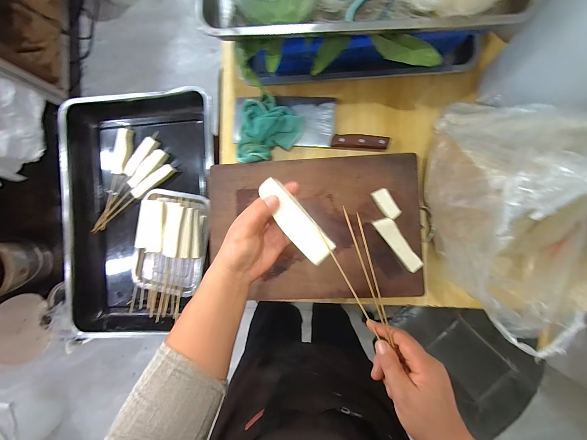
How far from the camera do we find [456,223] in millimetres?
418

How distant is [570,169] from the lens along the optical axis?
1.023 feet

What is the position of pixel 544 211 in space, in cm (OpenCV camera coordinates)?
(34.8, -1.1, 35.2)

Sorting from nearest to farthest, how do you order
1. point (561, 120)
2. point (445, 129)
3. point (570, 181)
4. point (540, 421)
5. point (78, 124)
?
point (570, 181) < point (561, 120) < point (445, 129) < point (78, 124) < point (540, 421)

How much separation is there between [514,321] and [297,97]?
57.9cm

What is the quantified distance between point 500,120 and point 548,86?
0.091 meters

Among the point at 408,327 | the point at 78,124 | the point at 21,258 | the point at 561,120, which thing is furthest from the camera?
the point at 21,258

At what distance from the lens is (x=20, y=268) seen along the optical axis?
110.9 cm

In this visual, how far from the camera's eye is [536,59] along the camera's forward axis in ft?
1.343

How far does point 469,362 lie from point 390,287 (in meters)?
0.526

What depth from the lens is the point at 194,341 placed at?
12.27 inches

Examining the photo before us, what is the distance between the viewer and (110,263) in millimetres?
696

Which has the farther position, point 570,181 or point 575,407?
point 575,407

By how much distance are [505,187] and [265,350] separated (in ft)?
2.124

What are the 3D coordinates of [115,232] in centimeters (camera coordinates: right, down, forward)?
(-48.6, 3.3, 69.5)

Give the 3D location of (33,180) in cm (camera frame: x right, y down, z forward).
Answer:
(-106.1, -16.3, 104.0)

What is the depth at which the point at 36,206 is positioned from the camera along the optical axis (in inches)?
43.19

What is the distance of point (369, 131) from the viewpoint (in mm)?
558

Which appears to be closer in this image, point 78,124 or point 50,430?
point 78,124

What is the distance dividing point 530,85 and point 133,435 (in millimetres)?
750

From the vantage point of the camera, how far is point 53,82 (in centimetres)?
122.4

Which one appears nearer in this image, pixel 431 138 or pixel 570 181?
pixel 570 181

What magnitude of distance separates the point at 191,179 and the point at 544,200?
2.279 feet
